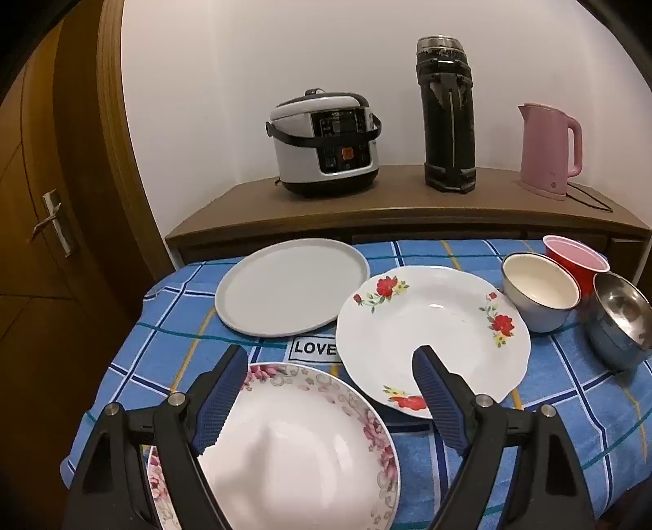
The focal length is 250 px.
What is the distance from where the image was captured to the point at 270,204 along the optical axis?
48.0 cm

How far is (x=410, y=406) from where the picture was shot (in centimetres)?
14.7

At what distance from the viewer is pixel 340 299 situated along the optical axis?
0.28 meters

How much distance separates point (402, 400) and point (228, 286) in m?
0.27

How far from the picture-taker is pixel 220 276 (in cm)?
35.7

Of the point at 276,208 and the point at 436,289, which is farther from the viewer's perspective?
the point at 276,208

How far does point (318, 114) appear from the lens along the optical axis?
1.175 ft

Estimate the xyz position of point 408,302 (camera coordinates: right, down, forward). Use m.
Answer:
(0.085, 0.022, 0.254)

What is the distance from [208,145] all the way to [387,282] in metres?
0.63

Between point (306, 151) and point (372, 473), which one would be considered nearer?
point (372, 473)

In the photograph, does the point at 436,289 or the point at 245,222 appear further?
the point at 245,222

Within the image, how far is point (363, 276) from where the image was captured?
306 millimetres

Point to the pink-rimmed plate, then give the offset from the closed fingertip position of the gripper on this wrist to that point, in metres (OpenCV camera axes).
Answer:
(310,444), offset (-0.013, 0.082, 0.021)

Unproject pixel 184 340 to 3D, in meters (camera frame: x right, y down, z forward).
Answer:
(-0.170, 0.070, 0.256)

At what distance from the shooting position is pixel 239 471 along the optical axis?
0.439 feet

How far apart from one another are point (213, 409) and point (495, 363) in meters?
0.21

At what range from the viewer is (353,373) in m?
0.17

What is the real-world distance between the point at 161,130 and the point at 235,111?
1.054 feet
